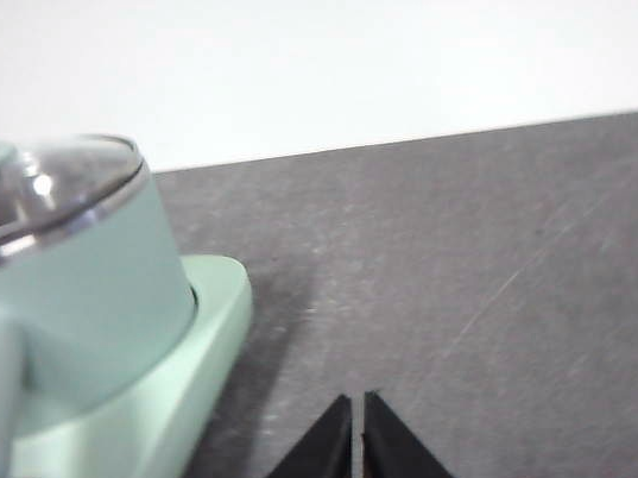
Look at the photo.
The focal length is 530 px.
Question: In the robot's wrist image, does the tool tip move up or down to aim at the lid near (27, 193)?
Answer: Up.

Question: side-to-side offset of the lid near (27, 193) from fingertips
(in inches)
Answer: Left: 6.1 in.

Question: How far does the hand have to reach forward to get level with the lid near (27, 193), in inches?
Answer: About 5.9 in.

